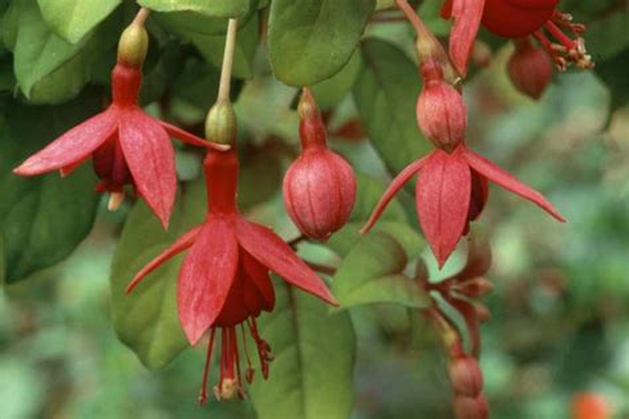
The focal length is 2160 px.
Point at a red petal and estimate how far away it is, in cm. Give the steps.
Pixel: (207, 277)
Endpoints: (190, 342), (223, 218)
Apparent size = sqrt((223 - 190)^2 + (342 - 218)^2) = 128 px
Actual size: about 2.0 cm
Depth = focal length * actual size / apparent size = 2160 * 2.0 / 128 = 33.8 cm
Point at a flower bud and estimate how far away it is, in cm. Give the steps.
Pixel: (317, 179)
Endpoints: (307, 89), (324, 239)
Apparent size = sqrt((324 - 307)^2 + (239 - 89)^2) = 151 px
Actual size: about 2.4 cm
Depth = focal length * actual size / apparent size = 2160 * 2.4 / 151 = 34.3 cm
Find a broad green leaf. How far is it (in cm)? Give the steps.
Pixel: (159, 287)
Endpoints: (141, 361), (183, 184)
Apparent size = sqrt((183 - 141)^2 + (361 - 184)^2) = 182 px
Actual size: about 3.3 cm
Depth = focal length * actual size / apparent size = 2160 * 3.3 / 182 = 39.2 cm
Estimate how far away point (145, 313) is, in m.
0.394
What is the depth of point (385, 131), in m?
0.411
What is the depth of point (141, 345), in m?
0.394
